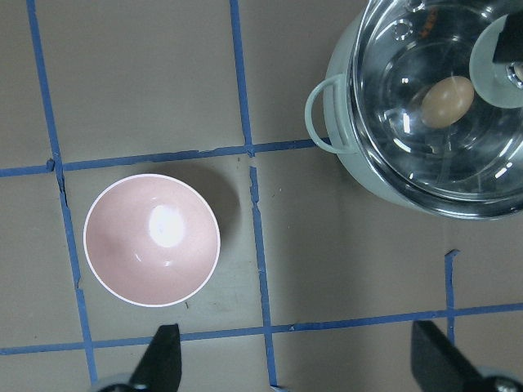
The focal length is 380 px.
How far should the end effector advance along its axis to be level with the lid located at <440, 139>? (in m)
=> around 0.267 m
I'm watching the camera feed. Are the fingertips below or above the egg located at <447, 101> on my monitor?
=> below
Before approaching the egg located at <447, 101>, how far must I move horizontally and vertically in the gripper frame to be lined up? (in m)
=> right 0.172 m / up 0.128 m
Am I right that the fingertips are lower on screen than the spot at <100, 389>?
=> no
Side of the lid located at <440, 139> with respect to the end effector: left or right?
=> right
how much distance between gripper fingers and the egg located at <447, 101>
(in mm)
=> around 322 mm
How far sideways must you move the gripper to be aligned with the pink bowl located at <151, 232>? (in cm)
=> left 15.4 cm
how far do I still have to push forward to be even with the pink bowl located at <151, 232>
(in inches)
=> around 12.1 in
